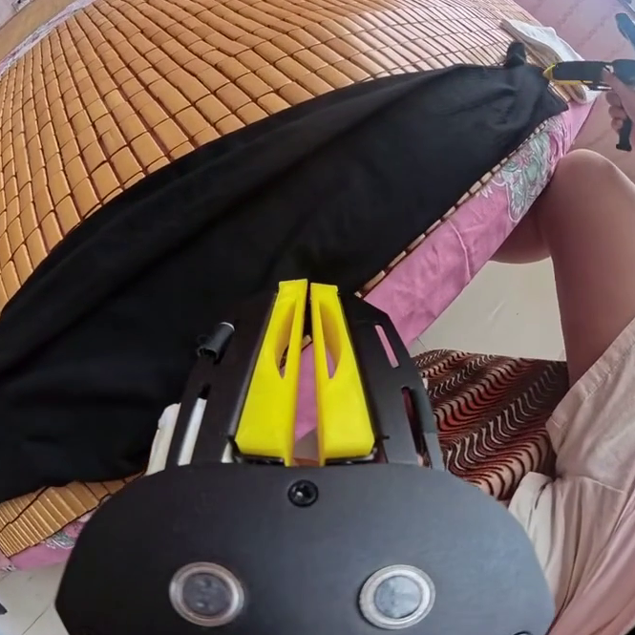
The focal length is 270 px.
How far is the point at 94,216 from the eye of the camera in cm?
17.3

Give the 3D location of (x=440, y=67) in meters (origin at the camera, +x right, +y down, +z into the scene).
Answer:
(0.170, -0.327, 0.233)

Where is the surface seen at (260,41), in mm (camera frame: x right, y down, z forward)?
(-72, -336, 212)

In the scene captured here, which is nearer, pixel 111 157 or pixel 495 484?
pixel 111 157

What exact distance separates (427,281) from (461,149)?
0.497 ft

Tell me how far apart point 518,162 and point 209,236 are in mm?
368

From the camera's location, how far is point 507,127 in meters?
0.24

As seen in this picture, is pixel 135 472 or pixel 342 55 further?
pixel 342 55

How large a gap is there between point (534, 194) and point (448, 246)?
218 mm

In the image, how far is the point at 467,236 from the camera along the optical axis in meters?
0.23

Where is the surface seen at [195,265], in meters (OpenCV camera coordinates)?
(-0.091, -0.037, 0.184)

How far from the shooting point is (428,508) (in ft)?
0.15

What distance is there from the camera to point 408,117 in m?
0.21

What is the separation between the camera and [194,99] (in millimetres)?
203

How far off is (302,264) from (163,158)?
0.558 feet

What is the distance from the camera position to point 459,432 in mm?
353

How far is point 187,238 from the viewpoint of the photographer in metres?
0.18

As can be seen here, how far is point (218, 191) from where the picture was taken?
0.19m

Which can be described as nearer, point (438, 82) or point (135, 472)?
point (135, 472)

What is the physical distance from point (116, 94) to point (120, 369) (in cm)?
32.6

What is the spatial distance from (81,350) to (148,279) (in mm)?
84
